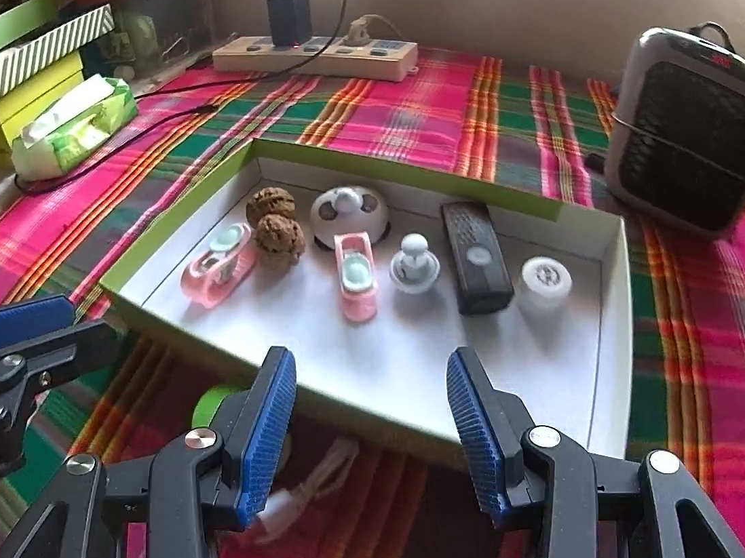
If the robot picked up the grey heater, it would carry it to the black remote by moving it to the left in the frame.
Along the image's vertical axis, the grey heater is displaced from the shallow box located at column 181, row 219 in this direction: up.
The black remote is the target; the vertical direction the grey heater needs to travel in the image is down.
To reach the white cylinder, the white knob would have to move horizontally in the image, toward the right.
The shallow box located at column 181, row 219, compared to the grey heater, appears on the left side in the image.
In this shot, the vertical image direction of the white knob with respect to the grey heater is down.
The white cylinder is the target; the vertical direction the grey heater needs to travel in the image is down.
